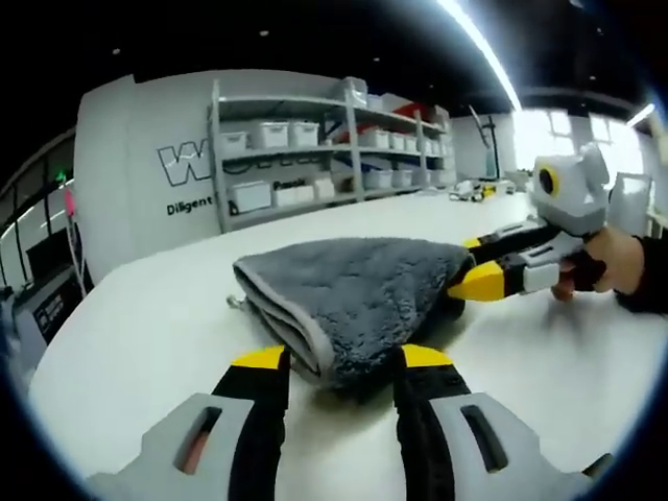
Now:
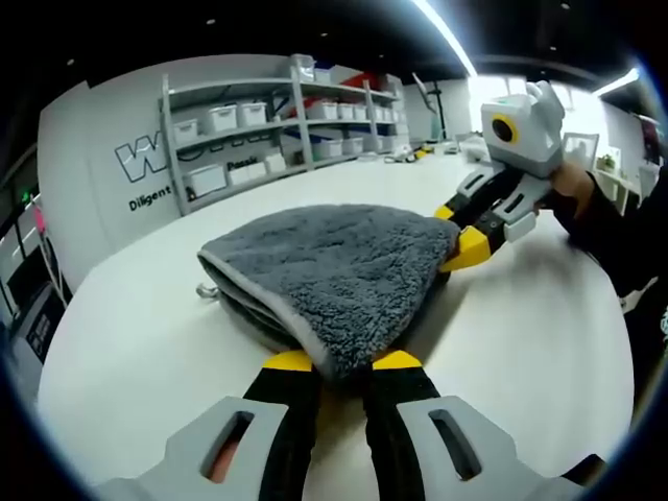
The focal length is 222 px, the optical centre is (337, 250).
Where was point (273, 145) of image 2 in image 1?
[323, 169]
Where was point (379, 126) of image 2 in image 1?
[428, 160]
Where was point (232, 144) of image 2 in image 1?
[280, 163]
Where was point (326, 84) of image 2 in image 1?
[378, 110]
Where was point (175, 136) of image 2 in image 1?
[222, 146]
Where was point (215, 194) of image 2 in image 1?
[259, 213]
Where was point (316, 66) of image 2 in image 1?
[369, 91]
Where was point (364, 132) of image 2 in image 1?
[413, 164]
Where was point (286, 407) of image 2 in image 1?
on the gripper
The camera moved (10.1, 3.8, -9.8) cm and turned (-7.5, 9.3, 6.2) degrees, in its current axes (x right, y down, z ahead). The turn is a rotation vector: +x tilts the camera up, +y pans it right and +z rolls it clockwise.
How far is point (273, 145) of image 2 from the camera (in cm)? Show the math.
Match in image 1: (323, 169)
Lens distortion: too large to triangulate
Depth ≈ 284.5 cm
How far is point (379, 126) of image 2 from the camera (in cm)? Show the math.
Match in image 1: (428, 160)
Lens distortion: too large to triangulate
Depth ≈ 409.2 cm
